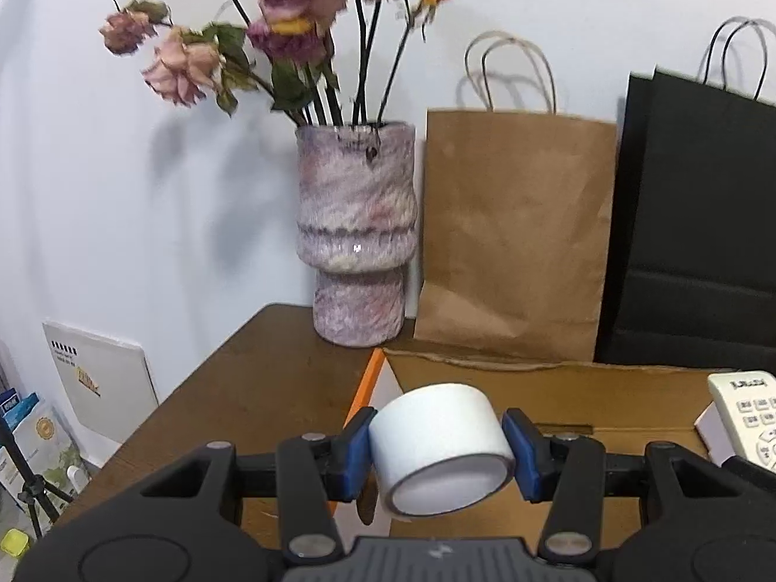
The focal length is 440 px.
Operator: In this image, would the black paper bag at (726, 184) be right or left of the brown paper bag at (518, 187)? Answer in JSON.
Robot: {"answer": "right"}
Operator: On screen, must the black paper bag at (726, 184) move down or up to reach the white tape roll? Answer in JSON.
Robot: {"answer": "down"}
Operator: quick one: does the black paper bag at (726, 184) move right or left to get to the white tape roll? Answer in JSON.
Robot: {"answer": "left"}
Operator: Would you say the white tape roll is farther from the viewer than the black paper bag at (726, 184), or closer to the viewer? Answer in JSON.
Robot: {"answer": "closer"}
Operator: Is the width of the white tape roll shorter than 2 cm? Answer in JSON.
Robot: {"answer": false}
